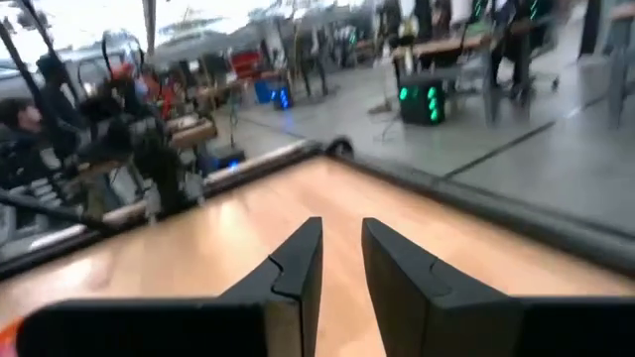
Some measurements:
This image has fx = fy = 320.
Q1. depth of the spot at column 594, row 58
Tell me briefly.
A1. Depth: 4.44 m.

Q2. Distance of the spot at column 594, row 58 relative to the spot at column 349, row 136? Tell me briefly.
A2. Straight line: 3.68 m.

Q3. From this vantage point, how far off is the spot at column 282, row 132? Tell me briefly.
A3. The spot at column 282, row 132 sits about 5.11 m away.

